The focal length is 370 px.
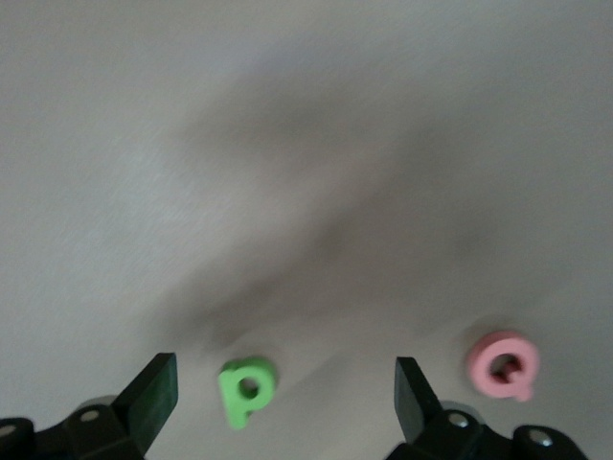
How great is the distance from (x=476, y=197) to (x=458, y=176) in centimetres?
1.4

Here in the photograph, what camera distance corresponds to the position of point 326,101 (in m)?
0.159

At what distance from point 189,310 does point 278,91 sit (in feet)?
0.351

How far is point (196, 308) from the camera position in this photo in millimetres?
175

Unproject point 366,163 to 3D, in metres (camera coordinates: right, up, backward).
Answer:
(0.025, 0.032, -0.166)

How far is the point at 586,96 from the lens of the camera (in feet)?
0.546

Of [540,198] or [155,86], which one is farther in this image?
[540,198]

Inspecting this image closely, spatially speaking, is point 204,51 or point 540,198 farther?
point 540,198

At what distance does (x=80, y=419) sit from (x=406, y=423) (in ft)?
0.340

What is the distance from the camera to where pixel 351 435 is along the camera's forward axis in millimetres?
194

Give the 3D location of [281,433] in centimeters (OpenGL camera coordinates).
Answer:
(-1.5, -10.3, -19.2)

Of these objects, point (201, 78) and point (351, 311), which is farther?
point (351, 311)

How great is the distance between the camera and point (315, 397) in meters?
0.189

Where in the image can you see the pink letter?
[505, 364]

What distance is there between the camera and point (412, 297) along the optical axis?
0.181m

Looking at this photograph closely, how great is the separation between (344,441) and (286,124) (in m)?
0.163

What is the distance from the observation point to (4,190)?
15.8cm

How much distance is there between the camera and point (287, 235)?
0.558ft
